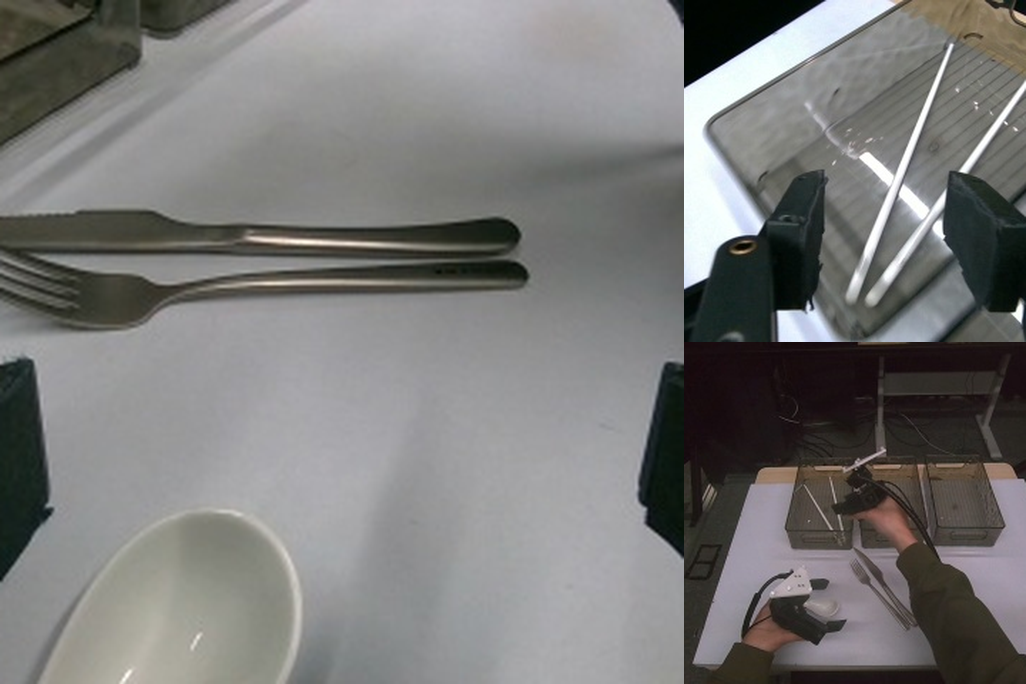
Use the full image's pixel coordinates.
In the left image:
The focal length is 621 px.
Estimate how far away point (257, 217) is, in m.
0.234
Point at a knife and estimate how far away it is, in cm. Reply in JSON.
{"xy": [152, 229], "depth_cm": 21.7}
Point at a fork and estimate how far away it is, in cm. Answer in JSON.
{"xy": [152, 289], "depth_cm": 20.0}
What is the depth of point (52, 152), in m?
0.247
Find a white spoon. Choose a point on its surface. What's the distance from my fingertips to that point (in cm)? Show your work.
Where the fingertips would meet: pixel (340, 383), depth ≈ 11.4 cm
White spoon: pixel (183, 605), depth ≈ 13.8 cm
Ahead = object depth − fingertip depth = 13.8 − 11.4 = 2.4 cm
Right of the fingertips ≈ -3.3 cm
Down from the fingertips ≈ 5.1 cm
Straight-line distance = √(ahead² + right² + down²) = √(2.4² + (-3.3)² + 5.1²) = 6.5 cm
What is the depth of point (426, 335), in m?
0.204
